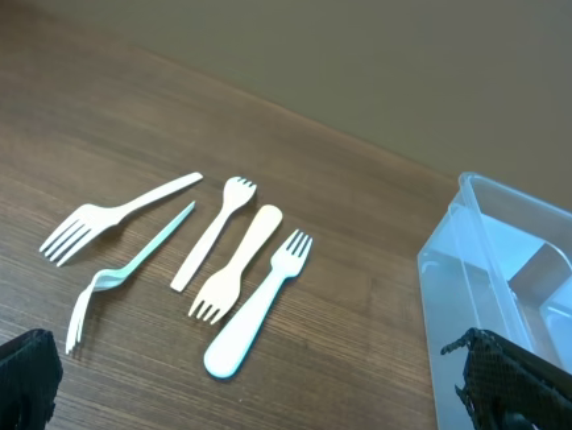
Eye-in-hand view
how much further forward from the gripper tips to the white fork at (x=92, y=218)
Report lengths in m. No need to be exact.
0.21 meters.
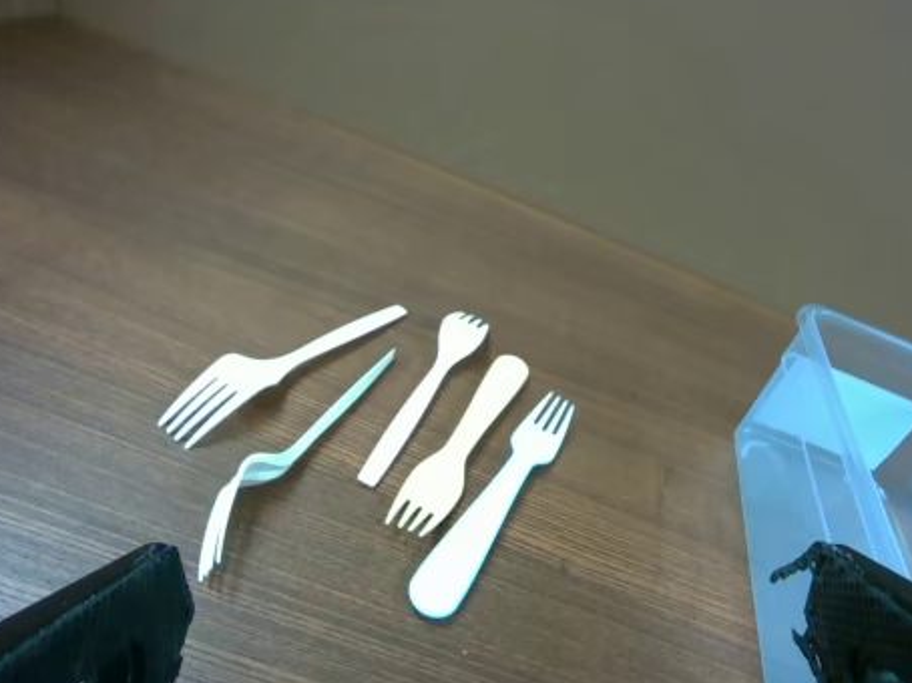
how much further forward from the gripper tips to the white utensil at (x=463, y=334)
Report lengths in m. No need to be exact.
0.30 meters.
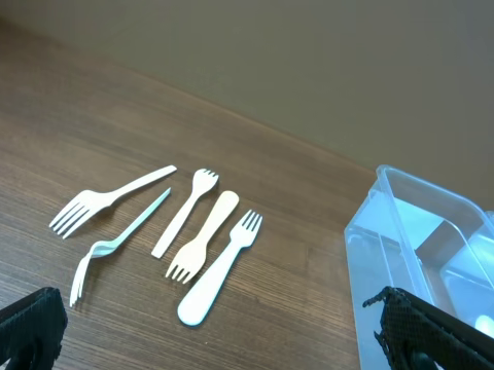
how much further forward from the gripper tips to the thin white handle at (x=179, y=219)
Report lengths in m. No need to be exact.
0.23 meters.
